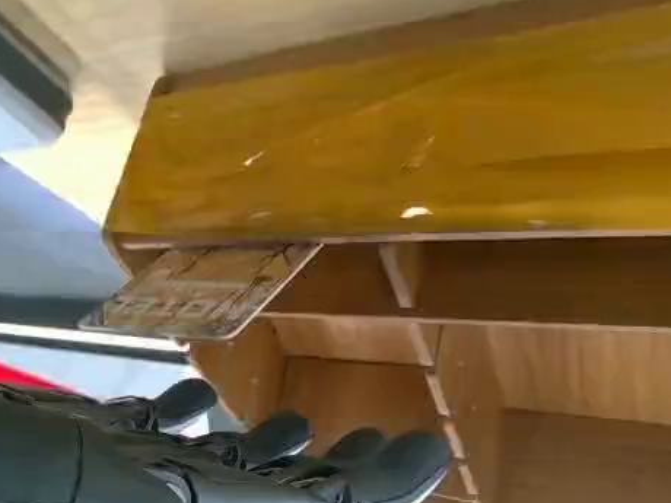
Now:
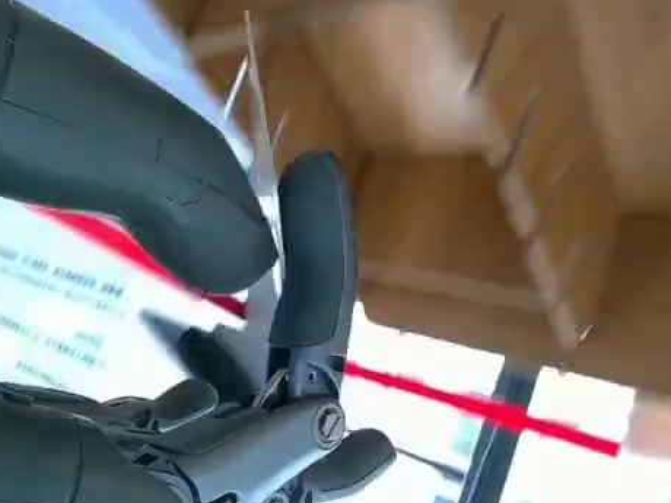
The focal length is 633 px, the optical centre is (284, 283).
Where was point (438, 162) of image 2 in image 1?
[342, 364]
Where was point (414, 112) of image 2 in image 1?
[316, 329]
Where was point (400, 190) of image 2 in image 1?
[314, 390]
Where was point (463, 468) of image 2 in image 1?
out of view
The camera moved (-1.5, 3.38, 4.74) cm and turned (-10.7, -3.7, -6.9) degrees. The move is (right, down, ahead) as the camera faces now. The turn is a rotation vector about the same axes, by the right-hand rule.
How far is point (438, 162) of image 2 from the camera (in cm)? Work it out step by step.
Same point in image 1: (342, 364)
Lens distortion: small
Without the rotation = (342, 364) rotated by (10.7, 3.7, 6.9) degrees = (380, 255)
Shift in y = 255 - 162 = 93 px
Pixels from centre = 255 - 283 = -28 px
Depth = (focal length * move down - pixels from centre * move ahead) / shift = (633 * 3.38 - (-28) * 4.74) / 93 = (2139.54 - (-132.72)) / 93 = 2272.26 / 93 = 24.4 cm
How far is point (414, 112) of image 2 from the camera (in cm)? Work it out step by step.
Same point in image 1: (316, 329)
Lens distortion: small
Without the rotation = (316, 329) rotated by (10.7, 3.7, 6.9) degrees = (359, 217)
Shift in y = 217 - 112 = 105 px
Pixels from centre = 217 - 283 = -66 px
Depth = (focal length * move down - pixels from centre * move ahead) / shift = (633 * 3.38 - (-66) * 4.74) / 105 = (2139.54 - (-312.84)) / 105 = 2452.38 / 105 = 23.4 cm
